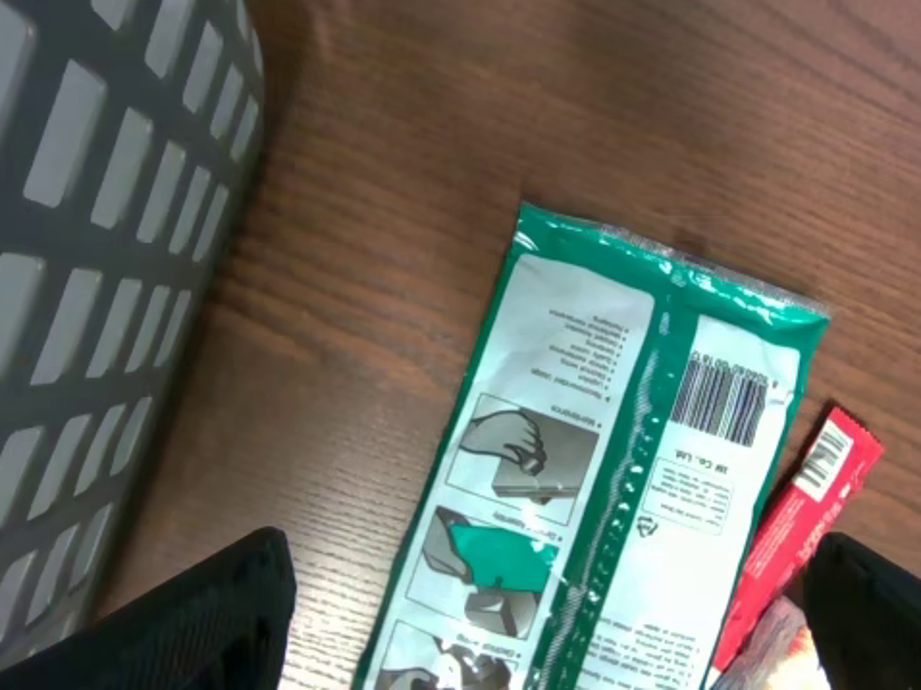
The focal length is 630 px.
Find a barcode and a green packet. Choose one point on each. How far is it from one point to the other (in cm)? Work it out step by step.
Barcode: pixel (723, 390), depth: about 25.9 cm
Green packet: pixel (573, 552), depth: about 24.8 cm
Offset across the image: about 8.9 cm
Depth offset = 25.9 - 24.8 = 1.1 cm
Total distance = sqrt(offset across the image^2 + depth offset^2) = sqrt(8.9^2 + 1.1^2) = 9.0 cm
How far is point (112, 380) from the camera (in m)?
0.17
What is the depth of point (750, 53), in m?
0.28
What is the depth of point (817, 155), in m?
0.29
